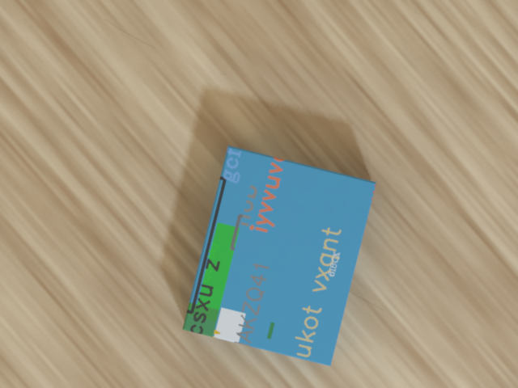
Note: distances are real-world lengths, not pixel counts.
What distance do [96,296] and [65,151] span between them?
7.0 cm

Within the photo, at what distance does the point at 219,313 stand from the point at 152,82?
0.377 feet

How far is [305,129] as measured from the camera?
66.5cm

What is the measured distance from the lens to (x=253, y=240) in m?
0.639

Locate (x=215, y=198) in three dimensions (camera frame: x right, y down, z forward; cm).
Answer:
(-2.0, 0.2, 64.0)

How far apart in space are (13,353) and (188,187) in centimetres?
11.4

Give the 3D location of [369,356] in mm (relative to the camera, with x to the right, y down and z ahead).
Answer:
(52, 77, 666)

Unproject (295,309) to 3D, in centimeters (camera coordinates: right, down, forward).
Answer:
(1.7, 5.2, 64.0)

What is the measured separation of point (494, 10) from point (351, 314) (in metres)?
0.159

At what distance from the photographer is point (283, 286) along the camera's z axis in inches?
25.18

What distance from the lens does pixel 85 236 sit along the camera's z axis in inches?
26.20

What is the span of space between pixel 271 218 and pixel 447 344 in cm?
10.6

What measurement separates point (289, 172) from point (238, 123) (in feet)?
0.139

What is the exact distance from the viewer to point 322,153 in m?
0.665

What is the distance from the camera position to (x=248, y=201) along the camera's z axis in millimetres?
639

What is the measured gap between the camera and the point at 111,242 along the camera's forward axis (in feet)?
2.184

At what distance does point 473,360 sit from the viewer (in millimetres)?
666

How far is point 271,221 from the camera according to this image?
63.9 centimetres
